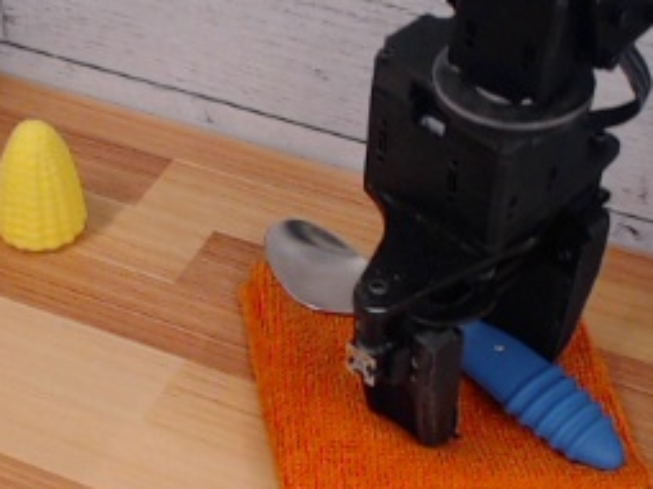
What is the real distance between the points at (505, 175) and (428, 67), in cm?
3.4
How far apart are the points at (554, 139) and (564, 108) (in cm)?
2.1
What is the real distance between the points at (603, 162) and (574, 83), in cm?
5.8
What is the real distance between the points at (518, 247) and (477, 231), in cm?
1.3
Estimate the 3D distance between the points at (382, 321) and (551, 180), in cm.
5.9
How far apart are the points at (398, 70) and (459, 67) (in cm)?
2.0
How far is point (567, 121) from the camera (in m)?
0.382
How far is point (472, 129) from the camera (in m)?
0.394
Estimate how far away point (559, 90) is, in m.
0.382
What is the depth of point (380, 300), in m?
0.400
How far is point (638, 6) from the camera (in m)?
0.375
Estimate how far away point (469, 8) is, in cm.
37.7
